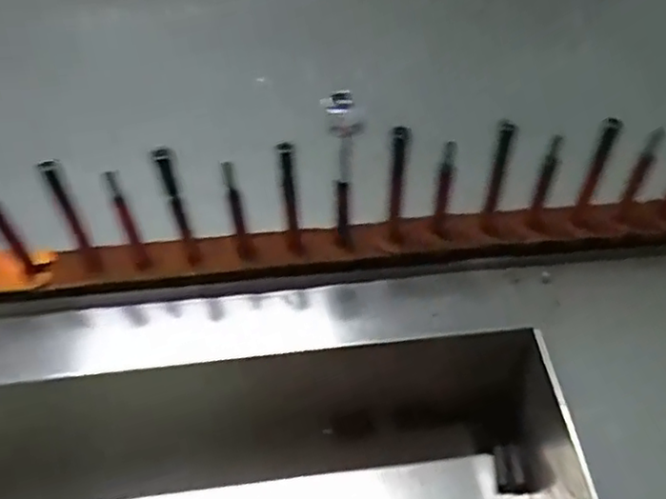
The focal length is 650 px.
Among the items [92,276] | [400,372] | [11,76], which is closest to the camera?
[92,276]

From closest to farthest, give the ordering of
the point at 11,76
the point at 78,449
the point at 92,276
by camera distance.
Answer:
1. the point at 92,276
2. the point at 78,449
3. the point at 11,76

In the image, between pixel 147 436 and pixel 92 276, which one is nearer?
pixel 92 276

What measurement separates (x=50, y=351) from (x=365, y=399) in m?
0.356

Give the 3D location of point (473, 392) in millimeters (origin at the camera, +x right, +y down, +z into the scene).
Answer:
(154, 157, 700)

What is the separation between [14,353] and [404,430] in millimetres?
440

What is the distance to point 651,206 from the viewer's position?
28.31 inches

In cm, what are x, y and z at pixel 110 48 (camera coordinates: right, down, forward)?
(-33.7, -30.6, 100.7)

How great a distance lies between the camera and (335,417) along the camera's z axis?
76.8cm

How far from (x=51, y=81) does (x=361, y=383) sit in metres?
0.641

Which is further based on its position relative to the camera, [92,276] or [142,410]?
[142,410]

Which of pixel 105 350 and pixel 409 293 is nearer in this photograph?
pixel 409 293

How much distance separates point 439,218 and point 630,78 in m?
0.477

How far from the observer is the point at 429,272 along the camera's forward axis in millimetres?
714

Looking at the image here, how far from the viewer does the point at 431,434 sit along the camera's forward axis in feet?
2.405

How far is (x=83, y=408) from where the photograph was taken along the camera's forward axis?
2.703 ft

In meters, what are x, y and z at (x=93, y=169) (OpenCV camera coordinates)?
(-0.372, -0.124, 1.037)

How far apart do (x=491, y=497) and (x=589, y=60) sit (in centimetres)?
69.2

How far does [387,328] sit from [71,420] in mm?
416

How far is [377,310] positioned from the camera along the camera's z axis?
2.334ft

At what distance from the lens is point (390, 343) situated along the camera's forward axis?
72.4 cm

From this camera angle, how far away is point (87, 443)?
824 mm

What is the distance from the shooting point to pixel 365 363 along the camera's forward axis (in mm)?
743
